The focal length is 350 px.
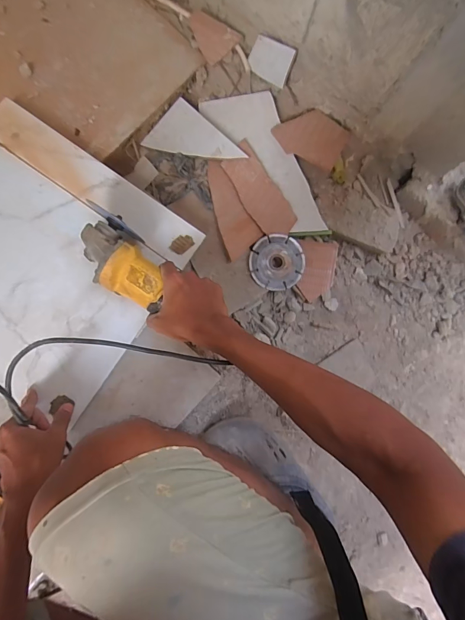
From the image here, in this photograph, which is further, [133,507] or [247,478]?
[247,478]

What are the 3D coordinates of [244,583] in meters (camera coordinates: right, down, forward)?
(0.008, 0.197, 0.255)

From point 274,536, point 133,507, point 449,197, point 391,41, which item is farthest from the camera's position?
point 449,197

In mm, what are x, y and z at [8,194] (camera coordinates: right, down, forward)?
(-369, -191, 584)

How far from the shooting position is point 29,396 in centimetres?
55.5

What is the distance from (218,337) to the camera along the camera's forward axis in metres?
0.438

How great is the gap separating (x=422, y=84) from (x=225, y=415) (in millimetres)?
591

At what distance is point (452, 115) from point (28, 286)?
690 millimetres

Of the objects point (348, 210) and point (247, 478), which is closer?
point (247, 478)

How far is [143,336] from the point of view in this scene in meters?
0.588

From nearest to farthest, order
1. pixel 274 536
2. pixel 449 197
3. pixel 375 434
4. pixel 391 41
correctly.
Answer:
pixel 274 536
pixel 375 434
pixel 391 41
pixel 449 197

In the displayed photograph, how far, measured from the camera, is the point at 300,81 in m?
0.621

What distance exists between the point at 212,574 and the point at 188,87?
73.5 centimetres

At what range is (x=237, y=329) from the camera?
44.7 centimetres

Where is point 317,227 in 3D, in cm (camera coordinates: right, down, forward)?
(15.1, -14.6, 62.7)

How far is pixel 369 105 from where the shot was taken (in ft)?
1.888

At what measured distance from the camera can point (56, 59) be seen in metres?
0.627

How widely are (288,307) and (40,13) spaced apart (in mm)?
689

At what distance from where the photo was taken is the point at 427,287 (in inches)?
26.10

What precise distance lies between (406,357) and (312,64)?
1.766ft

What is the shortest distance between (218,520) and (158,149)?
623mm

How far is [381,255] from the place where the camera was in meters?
0.649
